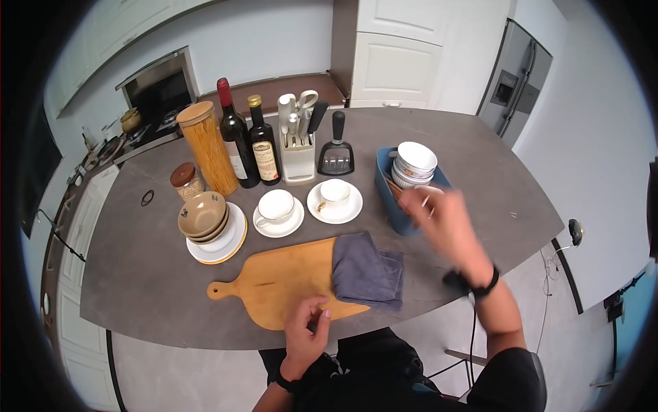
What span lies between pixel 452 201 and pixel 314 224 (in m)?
0.34

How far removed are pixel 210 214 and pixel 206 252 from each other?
98 mm

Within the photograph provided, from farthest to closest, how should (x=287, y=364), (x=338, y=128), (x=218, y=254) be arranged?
(x=338, y=128) → (x=218, y=254) → (x=287, y=364)

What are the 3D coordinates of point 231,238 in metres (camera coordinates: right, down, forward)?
(-0.272, 0.072, 0.463)

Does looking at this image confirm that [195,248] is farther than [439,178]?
No

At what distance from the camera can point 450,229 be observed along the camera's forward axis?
10.56 inches

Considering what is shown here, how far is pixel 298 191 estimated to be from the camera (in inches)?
22.69

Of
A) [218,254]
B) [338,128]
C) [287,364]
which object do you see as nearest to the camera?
[287,364]

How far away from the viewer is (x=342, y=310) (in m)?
0.39

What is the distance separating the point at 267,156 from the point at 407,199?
1.239 ft

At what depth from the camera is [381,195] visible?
591 mm

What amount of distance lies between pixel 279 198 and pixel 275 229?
7.7 centimetres

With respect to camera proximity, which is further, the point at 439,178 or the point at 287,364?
the point at 439,178

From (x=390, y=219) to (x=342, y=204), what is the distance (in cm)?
13.2

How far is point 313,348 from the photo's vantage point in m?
0.30

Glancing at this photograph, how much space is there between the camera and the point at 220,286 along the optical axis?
39.3 cm

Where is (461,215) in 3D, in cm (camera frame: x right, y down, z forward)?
(17.1, 1.0, 27.0)

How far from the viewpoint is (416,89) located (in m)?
1.27

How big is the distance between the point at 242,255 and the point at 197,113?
1.179 ft

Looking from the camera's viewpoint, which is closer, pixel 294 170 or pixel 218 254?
pixel 218 254

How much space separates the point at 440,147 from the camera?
2.558ft

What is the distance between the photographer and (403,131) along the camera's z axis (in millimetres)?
840

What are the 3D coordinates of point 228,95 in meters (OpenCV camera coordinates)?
(-0.263, -0.259, 0.382)
